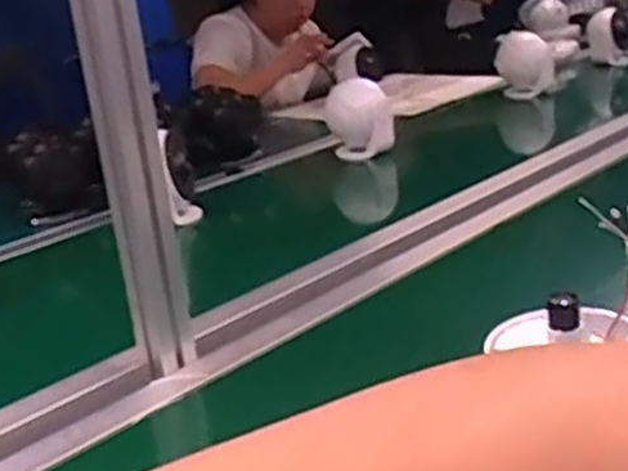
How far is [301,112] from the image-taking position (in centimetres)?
210.1

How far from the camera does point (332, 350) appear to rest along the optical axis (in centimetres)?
88.1

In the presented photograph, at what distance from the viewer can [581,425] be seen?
19.0cm

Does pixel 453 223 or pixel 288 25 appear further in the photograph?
pixel 288 25

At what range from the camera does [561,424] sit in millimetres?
191

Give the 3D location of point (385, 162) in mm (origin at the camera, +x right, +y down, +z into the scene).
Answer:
(128, -130, 1542)

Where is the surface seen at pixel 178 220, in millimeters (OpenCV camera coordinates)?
(-205, -22, 1303)

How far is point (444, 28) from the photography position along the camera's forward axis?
2621 mm

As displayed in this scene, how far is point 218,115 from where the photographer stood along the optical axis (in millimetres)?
1558

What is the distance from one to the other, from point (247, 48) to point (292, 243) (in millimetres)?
550

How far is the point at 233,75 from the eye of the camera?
79.14 inches

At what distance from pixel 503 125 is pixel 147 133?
1428 mm

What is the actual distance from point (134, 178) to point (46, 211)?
66.2 centimetres

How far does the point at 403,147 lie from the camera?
2.499 m

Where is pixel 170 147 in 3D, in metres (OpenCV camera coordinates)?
(-0.207, -0.127, 1.247)

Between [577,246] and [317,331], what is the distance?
26.9cm

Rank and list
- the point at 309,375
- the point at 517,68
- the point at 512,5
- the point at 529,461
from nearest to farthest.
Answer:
the point at 529,461
the point at 309,375
the point at 517,68
the point at 512,5

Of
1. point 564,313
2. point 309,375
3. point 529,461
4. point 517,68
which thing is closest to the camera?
point 529,461

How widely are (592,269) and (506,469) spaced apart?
635mm

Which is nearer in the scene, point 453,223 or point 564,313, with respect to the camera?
point 564,313

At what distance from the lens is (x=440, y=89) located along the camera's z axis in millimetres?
2320

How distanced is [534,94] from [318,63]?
1.768 feet

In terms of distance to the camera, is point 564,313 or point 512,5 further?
point 512,5
